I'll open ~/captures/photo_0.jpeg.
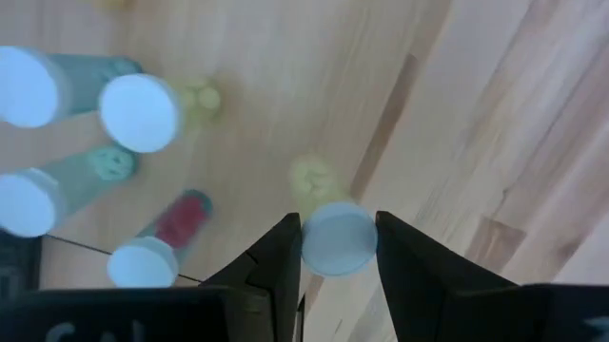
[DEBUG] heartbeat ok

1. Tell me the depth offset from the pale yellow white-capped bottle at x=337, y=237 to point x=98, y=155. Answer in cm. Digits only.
5.8
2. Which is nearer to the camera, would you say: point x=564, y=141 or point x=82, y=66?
point x=82, y=66
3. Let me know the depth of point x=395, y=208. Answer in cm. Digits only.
23.1
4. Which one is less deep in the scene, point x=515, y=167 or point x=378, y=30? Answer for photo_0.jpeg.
point x=378, y=30
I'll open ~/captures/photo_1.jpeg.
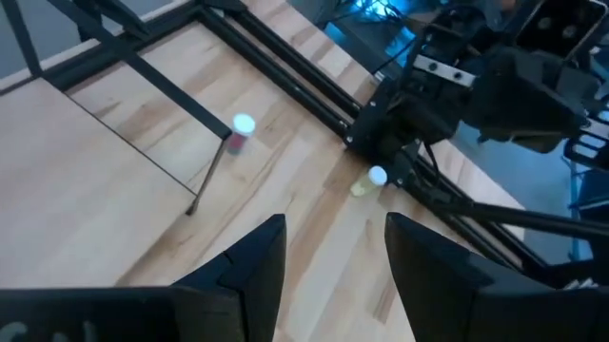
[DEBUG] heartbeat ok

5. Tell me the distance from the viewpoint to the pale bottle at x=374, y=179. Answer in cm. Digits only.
42.5
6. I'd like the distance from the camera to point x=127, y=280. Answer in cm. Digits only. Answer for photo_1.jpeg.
30.5
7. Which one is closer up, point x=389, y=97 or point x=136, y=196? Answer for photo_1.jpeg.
point x=136, y=196
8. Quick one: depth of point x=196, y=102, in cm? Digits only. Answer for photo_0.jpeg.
15.6
